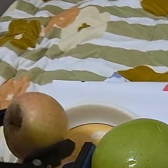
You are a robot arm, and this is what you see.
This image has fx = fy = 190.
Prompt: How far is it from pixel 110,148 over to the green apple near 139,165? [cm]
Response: They're about 1.8 centimeters apart.

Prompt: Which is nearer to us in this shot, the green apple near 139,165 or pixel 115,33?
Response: The green apple near 139,165 is closer to the camera.

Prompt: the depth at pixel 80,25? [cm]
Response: About 82.6 centimeters from the camera.

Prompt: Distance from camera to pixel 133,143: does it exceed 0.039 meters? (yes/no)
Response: yes

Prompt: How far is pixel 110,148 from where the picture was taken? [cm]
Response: I'd say 9.1 centimeters.

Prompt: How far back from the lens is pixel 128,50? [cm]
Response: Somewhere near 61.6 centimeters.

